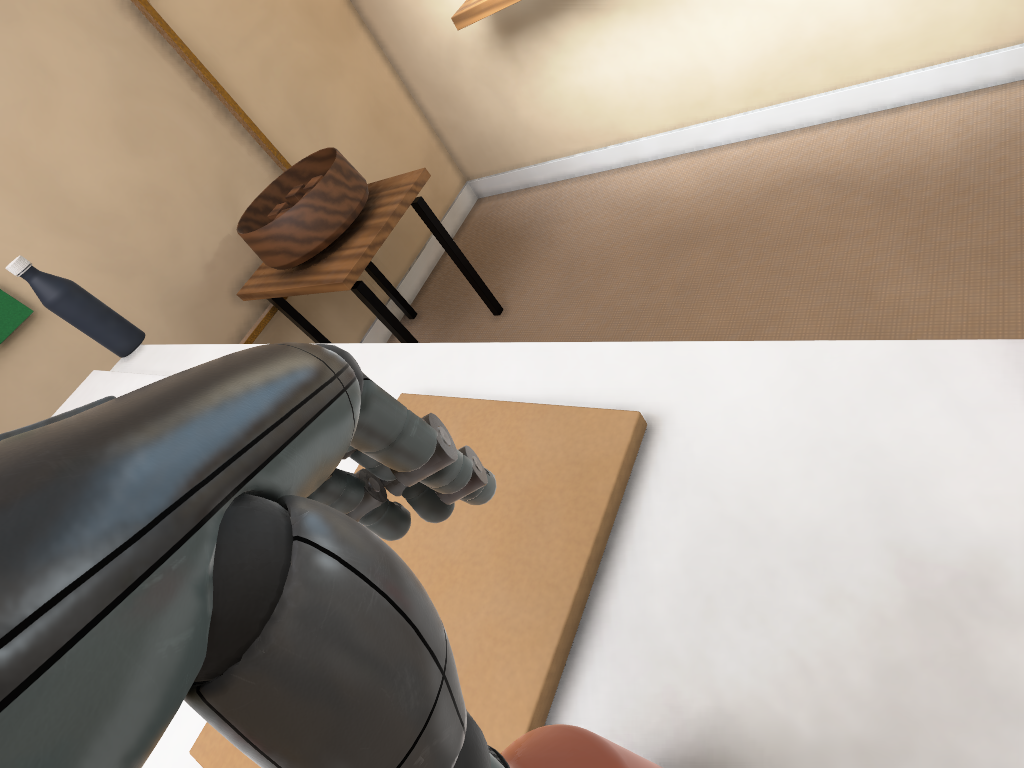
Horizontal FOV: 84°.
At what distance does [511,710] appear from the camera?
1.054 ft

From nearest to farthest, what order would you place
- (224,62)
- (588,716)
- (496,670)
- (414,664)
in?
(414,664) < (588,716) < (496,670) < (224,62)

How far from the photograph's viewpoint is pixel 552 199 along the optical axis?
226.3 cm

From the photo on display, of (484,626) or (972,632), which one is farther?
(484,626)

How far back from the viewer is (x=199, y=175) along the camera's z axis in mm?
1673

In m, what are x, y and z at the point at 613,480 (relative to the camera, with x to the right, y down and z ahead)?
(0.068, 0.065, 0.380)

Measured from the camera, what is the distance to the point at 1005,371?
12.52 inches

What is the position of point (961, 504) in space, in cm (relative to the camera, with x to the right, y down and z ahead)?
(23.1, 6.2, 29.0)

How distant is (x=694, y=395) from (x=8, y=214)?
5.498 ft

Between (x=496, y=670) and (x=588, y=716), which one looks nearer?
(x=588, y=716)

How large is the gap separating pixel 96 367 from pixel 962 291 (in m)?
2.070

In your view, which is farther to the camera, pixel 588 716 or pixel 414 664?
pixel 588 716

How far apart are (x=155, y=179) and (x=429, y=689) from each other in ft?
6.212

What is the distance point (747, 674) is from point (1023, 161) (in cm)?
160.3

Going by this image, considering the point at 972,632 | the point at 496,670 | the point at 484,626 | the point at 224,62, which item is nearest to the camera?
the point at 972,632

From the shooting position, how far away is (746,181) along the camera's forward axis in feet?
5.711

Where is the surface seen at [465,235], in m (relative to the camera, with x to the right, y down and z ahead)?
(-0.201, -0.643, 2.446)

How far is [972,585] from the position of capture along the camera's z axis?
268 mm

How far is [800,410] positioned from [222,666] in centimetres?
36.6

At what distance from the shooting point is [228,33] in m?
1.722

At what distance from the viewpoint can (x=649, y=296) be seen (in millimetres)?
1644

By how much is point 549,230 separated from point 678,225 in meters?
0.530

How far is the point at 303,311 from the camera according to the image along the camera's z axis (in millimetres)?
1955
